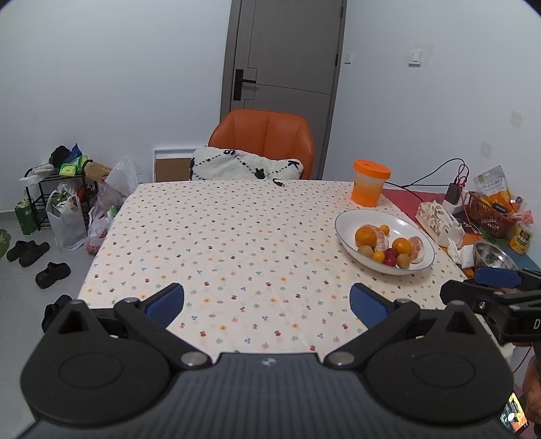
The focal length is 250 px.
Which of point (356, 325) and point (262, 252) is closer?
point (356, 325)

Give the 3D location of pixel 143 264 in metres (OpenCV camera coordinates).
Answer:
(-0.195, 0.061, 0.354)

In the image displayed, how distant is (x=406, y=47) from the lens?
3.144ft

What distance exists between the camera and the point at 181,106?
1552 millimetres

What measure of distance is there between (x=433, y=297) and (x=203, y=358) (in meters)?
0.424

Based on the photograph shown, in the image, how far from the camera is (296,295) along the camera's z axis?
0.340 metres

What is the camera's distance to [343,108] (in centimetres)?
169.1

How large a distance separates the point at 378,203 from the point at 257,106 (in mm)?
1367

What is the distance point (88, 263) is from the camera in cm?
130.2

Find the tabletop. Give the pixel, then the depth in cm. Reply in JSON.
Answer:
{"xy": [237, 236], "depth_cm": 45.1}

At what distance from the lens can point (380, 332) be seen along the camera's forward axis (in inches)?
2.78

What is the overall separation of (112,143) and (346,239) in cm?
179.0

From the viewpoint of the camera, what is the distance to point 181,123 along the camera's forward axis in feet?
5.295

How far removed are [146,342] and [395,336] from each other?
79 millimetres

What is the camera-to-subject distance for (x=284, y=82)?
5.357 feet

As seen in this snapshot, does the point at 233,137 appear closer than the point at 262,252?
No

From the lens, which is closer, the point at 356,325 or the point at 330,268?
the point at 356,325

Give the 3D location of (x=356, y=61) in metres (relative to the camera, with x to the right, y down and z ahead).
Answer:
(0.620, -1.157, 1.422)
